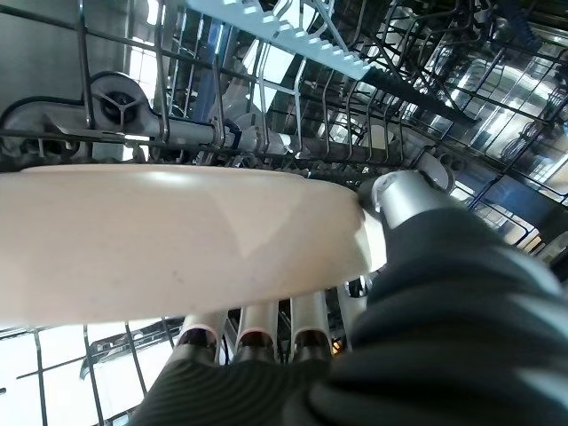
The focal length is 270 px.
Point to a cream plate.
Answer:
[178,240]

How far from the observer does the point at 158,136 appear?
17.4 cm

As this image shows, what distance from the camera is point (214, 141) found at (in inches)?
7.85
